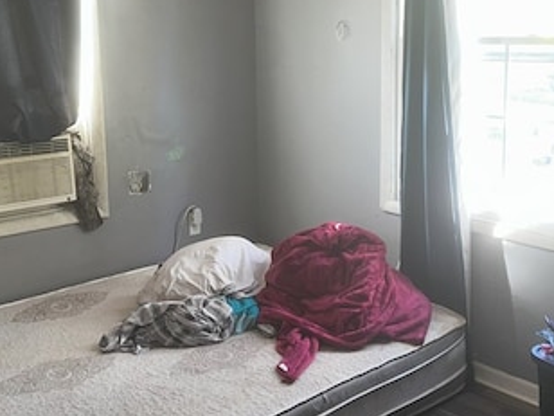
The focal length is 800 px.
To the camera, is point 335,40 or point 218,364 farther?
point 335,40

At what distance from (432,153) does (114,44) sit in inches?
60.8

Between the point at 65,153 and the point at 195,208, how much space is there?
751mm

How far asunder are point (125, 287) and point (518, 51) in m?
1.98

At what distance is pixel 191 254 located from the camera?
3.32 m

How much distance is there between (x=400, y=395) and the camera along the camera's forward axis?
2.97m

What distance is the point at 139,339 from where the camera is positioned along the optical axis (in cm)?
306

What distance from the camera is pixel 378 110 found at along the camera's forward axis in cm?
357

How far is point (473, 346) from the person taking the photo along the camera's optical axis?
337 cm

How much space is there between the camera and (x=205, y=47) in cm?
398

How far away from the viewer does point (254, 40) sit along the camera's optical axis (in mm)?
4161

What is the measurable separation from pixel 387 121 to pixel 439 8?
0.60 metres

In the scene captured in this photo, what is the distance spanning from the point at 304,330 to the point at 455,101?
1.09 metres

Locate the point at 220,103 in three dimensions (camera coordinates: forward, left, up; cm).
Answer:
(409, 29, 53)

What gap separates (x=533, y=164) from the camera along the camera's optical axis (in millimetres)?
3077

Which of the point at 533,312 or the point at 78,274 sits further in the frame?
the point at 78,274

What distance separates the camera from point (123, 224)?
3.87 m

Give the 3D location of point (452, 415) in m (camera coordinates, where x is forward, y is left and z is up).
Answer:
(3.11, -0.67, -0.79)

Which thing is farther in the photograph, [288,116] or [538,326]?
[288,116]

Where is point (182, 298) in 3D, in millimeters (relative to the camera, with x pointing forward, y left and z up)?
(3192, 368, -350)

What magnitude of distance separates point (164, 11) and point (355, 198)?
128 cm
